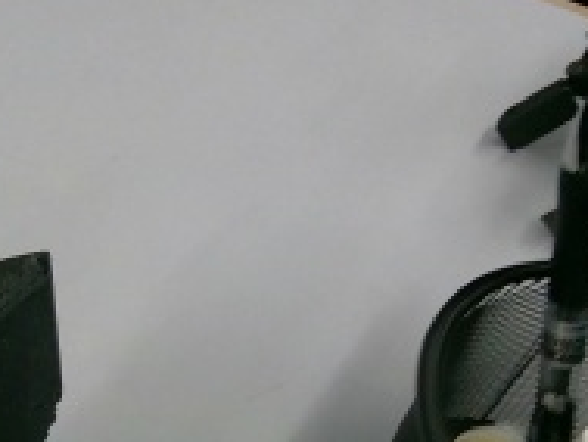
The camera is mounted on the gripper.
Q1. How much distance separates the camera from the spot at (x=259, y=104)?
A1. 37 cm

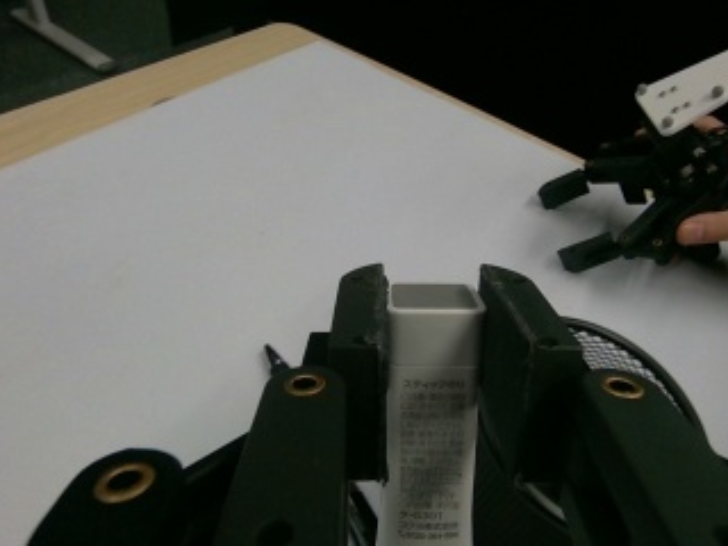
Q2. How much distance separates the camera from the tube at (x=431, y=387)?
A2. 10 cm

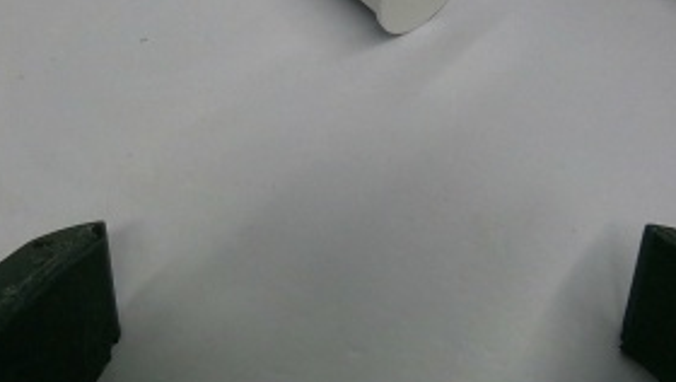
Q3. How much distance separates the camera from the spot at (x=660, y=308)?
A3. 8 cm

